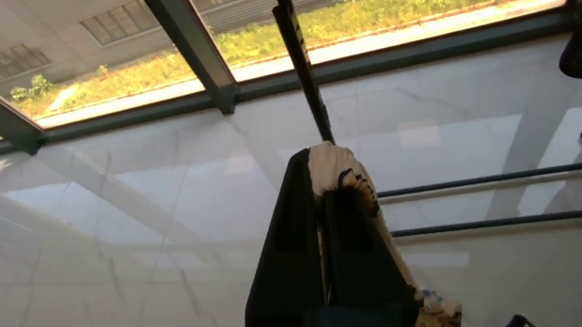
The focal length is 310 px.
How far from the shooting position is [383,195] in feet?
2.71

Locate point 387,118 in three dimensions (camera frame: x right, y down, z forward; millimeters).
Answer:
(298, -139, 959)

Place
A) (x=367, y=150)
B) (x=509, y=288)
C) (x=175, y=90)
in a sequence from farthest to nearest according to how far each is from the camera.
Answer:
(x=175, y=90), (x=367, y=150), (x=509, y=288)

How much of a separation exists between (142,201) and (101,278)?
0.26 m

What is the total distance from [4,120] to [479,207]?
6.021 ft

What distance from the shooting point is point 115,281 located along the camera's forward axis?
0.90 m

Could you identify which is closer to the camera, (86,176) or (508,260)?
(508,260)

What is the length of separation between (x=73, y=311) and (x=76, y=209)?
0.39 m

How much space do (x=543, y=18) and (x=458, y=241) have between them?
29.68 inches

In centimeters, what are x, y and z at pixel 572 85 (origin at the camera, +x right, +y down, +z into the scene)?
(75.9, -20.9, 85.2)

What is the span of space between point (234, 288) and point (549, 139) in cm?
87.7

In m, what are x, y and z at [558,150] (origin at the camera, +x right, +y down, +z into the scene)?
(0.645, -0.031, 0.759)

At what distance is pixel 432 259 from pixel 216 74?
0.90 m

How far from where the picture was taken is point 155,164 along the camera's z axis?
1139mm

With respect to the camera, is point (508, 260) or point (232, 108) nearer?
point (508, 260)

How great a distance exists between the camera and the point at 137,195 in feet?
3.53

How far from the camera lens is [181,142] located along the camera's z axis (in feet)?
3.83

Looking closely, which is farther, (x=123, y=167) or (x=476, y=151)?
(x=123, y=167)

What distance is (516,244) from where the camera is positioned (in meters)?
0.68

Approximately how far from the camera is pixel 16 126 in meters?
1.38

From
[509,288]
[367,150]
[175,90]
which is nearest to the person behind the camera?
[509,288]

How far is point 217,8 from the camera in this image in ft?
3.40

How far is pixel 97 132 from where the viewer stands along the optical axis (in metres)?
1.38
